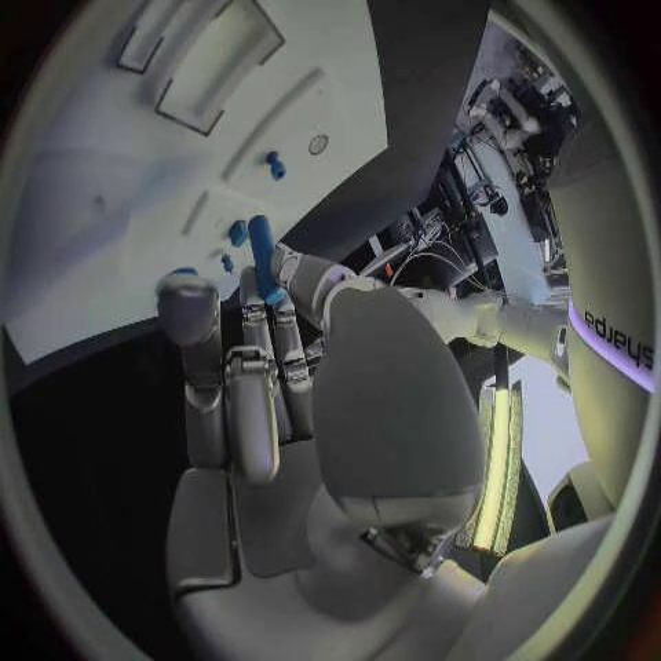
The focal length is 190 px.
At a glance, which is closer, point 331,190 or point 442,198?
point 331,190

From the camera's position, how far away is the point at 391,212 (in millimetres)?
500

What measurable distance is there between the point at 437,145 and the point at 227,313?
569 millimetres

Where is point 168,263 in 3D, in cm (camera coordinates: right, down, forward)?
(-18.6, -6.3, 16.7)

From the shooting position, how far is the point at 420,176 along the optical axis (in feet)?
1.175

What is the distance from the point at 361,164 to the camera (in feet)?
0.745

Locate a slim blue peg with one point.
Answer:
(260,251)

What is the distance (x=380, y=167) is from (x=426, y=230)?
3.523 feet

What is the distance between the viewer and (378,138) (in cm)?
18.9

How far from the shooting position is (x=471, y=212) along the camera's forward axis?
0.458 meters

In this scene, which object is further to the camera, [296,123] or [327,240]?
[327,240]

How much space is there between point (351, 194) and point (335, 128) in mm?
156

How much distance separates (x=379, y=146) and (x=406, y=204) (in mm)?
362

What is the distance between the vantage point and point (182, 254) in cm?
17.5

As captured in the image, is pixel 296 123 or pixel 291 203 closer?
pixel 296 123

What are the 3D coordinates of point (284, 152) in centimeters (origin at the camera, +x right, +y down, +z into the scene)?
(-3.9, -13.6, 14.3)

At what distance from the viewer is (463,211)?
1.506ft

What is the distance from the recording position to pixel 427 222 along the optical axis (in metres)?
1.085
